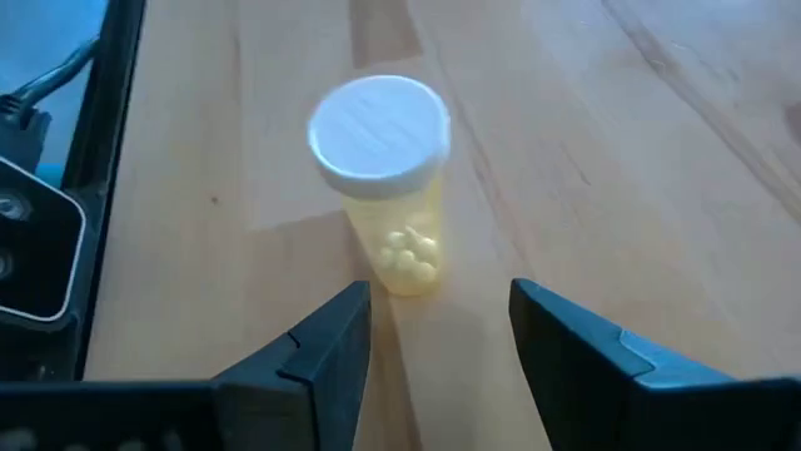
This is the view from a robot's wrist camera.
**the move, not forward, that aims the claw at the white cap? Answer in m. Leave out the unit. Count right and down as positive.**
[-0.016, -0.047]

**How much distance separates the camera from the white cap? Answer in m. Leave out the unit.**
0.075

